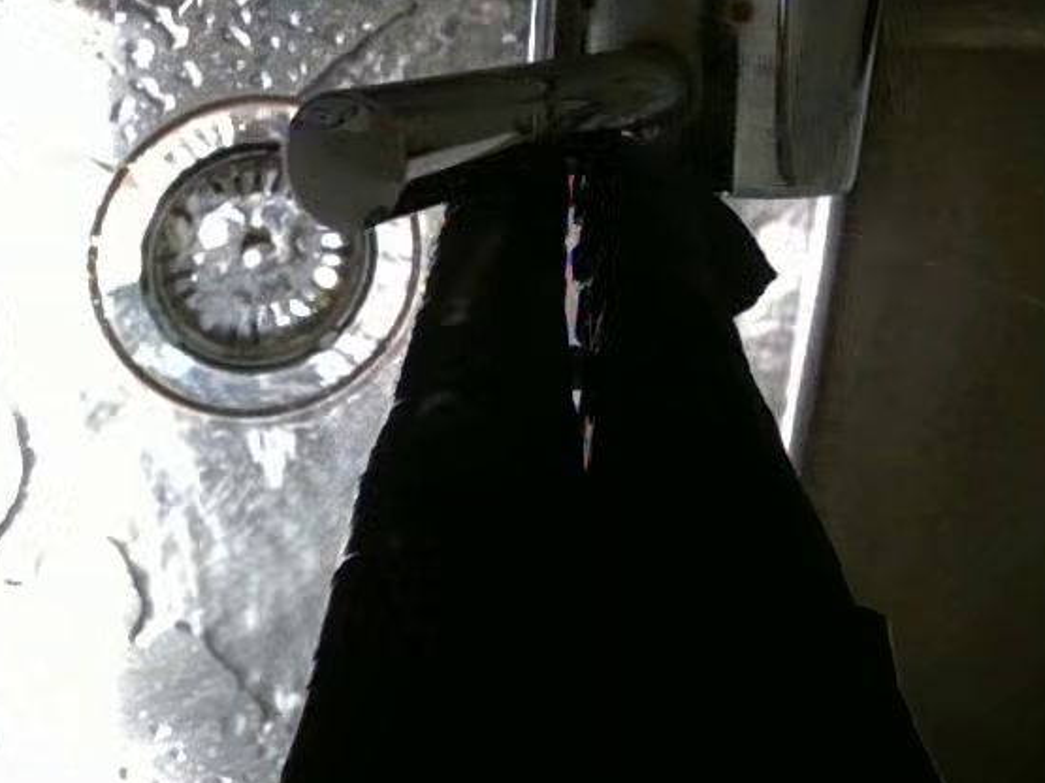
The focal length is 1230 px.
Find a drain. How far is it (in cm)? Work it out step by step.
Location: (253, 300)
Edges: (130, 160), (357, 375)
Apparent size = √((357 − 130)² + (375 − 160)²) = 313 px
Physical size ≈ 11.3 cm
Depth = focal length × physical size ÷ apparent size = 1230 × 11.3 ÷ 313 = 44.4 cm
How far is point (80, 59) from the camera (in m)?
0.390
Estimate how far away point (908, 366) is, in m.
0.450
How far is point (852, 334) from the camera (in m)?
0.467
